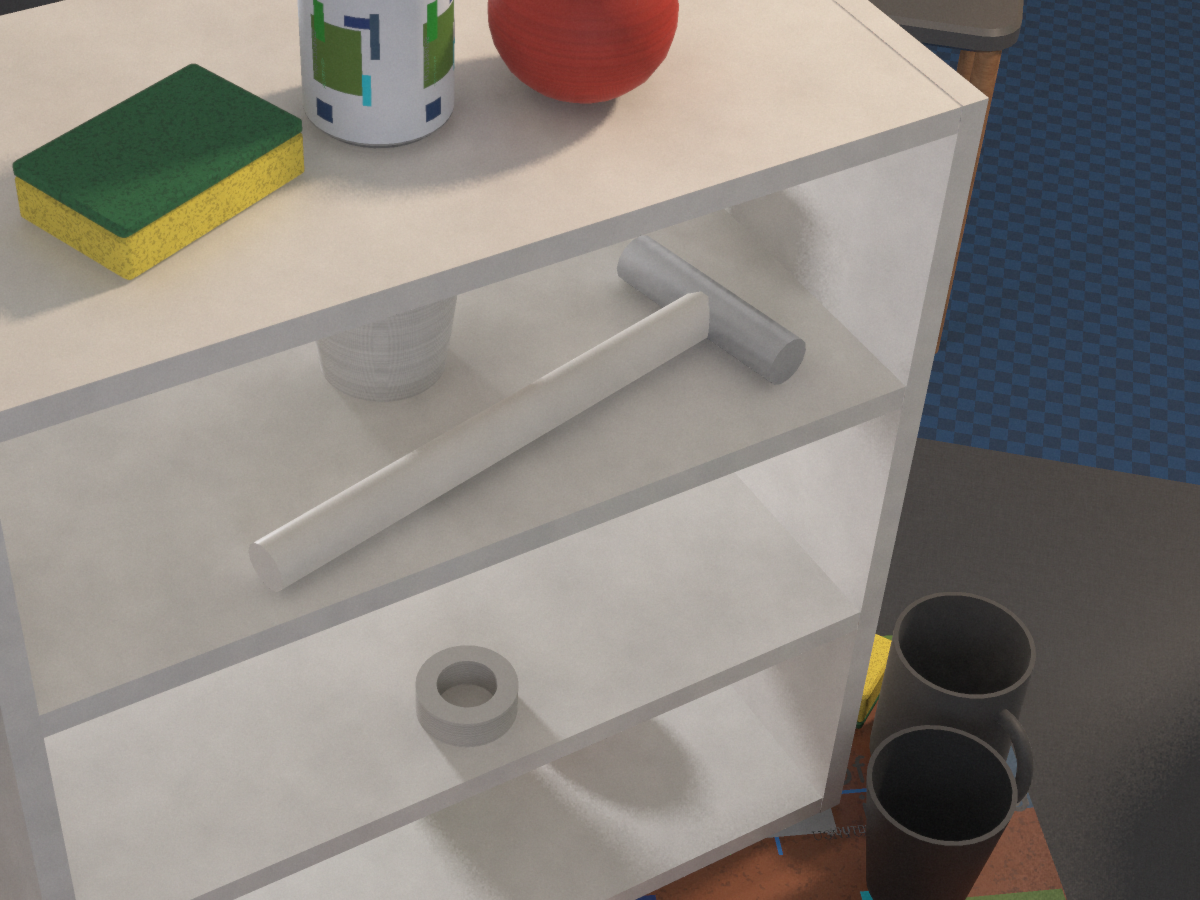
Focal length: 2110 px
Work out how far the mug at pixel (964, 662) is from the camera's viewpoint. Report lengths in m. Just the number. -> 1.35
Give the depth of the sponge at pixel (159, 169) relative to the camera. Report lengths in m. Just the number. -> 0.84
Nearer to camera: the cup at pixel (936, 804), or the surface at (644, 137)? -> surface at (644, 137)
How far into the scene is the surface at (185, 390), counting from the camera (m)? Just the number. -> 1.04
